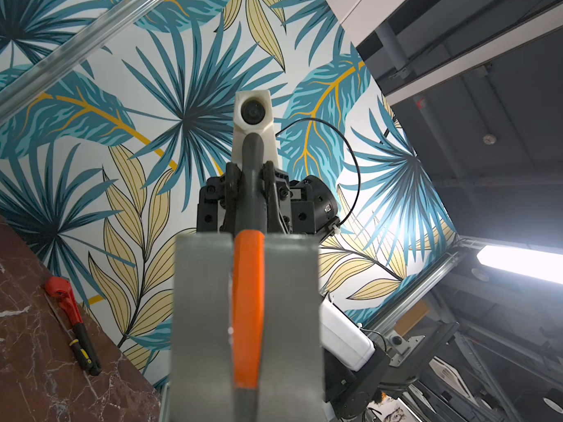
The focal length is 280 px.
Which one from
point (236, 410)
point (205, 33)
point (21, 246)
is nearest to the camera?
point (236, 410)

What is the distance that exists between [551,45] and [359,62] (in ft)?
6.73

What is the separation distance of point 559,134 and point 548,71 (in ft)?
1.47

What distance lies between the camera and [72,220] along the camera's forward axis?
23.93 inches

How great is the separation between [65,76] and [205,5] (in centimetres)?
37.1

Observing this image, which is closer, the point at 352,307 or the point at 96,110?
the point at 96,110

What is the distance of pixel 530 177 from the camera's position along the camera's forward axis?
258.4cm

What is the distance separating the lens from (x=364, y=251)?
2.744 feet

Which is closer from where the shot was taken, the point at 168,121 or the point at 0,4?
the point at 0,4

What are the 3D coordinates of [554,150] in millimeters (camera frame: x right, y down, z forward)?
(2004, -416, 2399)

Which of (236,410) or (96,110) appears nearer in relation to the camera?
(236,410)

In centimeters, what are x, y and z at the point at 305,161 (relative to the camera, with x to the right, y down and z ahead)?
(5.7, -12.3, 76.6)

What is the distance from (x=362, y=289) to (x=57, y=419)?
74.8 centimetres

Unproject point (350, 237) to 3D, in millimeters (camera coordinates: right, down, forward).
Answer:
(188, 71, 820)

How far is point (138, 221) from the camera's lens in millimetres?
652

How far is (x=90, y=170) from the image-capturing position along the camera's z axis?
61.3 cm

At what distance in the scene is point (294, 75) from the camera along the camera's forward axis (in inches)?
29.26

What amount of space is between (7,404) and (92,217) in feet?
1.29

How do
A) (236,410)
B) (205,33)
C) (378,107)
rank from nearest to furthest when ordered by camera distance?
(236,410) < (205,33) < (378,107)

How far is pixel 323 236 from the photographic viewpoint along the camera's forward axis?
0.35 metres

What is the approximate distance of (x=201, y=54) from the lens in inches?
26.51

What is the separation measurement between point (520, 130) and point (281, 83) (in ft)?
8.39

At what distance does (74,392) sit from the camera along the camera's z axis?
1.395ft
